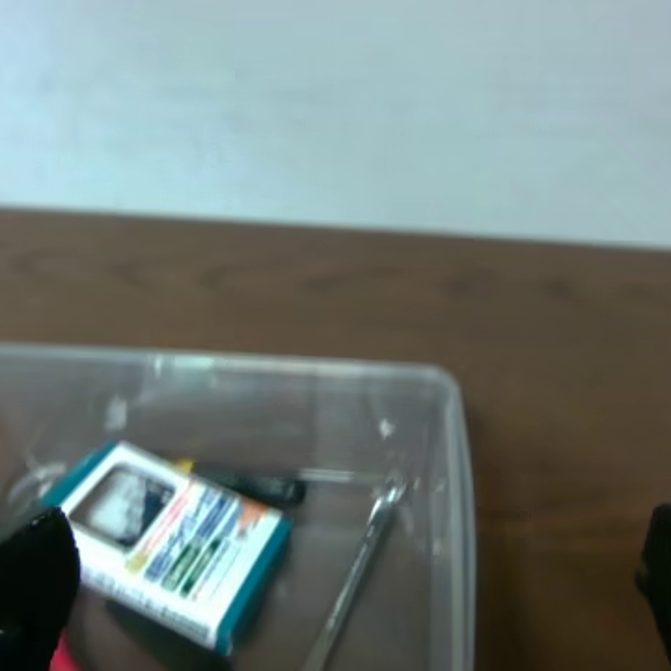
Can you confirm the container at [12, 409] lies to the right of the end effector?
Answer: no
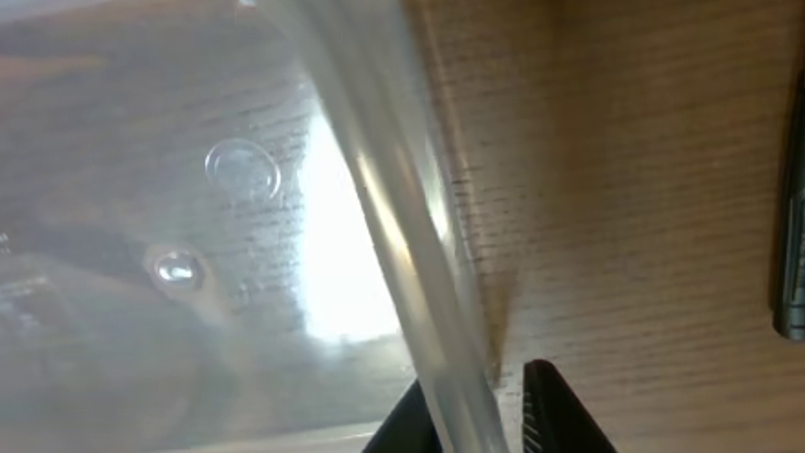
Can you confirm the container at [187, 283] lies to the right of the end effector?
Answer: no
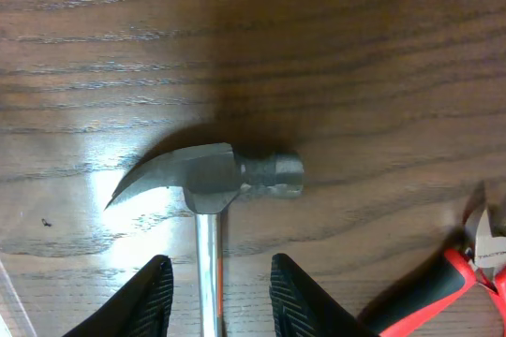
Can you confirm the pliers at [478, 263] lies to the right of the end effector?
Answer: yes
